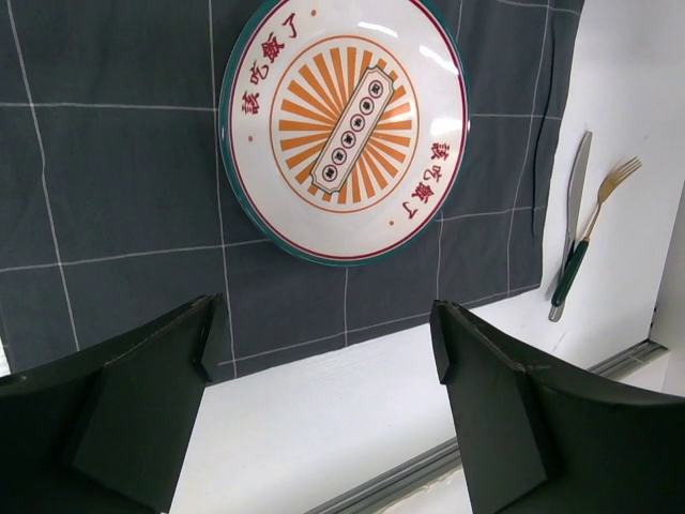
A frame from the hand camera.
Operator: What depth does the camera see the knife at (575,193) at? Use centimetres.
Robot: Around 45.9 cm
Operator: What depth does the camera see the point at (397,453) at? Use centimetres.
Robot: Around 45.5 cm
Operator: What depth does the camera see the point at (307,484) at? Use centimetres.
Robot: Around 40.5 cm
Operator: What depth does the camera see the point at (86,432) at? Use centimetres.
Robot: Around 7.6 cm
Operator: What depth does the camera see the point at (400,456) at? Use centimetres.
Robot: Around 46.0 cm
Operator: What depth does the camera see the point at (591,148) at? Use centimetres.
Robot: Around 45.4 cm
